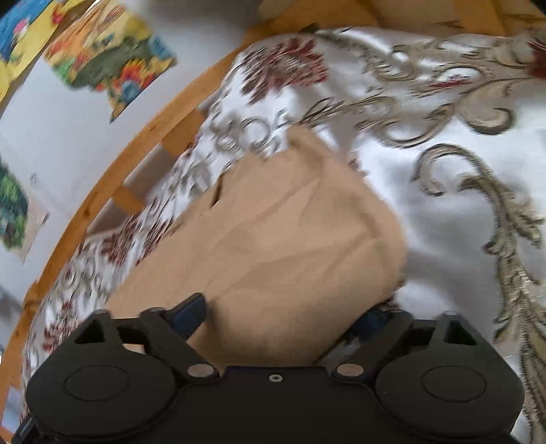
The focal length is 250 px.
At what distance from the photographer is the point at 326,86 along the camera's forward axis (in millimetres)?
298

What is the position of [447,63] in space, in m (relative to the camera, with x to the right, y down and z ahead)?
(0.157, -0.160, 0.157)

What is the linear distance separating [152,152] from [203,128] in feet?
0.64

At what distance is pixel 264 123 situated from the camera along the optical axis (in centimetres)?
33.1

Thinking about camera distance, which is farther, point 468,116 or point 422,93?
point 422,93

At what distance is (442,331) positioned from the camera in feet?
0.23

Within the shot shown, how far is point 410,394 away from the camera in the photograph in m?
0.04

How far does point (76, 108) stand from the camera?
489 millimetres

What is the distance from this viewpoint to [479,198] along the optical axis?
0.09 meters

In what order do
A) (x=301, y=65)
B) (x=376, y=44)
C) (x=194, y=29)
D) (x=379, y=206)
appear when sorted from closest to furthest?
1. (x=379, y=206)
2. (x=376, y=44)
3. (x=301, y=65)
4. (x=194, y=29)

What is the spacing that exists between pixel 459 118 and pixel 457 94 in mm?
31

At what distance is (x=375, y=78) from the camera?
0.842 feet

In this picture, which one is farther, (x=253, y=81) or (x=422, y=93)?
(x=253, y=81)

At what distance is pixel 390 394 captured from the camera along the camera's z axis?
0.04 metres

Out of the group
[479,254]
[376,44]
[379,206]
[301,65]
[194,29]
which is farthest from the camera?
[194,29]

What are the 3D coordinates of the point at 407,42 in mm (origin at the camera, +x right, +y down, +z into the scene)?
(149, -223, 204)

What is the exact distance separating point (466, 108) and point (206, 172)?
38.7 centimetres

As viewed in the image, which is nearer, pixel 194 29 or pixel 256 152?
pixel 256 152

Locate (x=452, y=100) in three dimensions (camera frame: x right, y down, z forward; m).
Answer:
(0.114, -0.088, 0.121)

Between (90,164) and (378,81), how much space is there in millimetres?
742

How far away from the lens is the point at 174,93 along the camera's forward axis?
22.50 inches

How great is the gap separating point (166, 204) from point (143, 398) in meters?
0.50

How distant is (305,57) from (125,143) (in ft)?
1.75
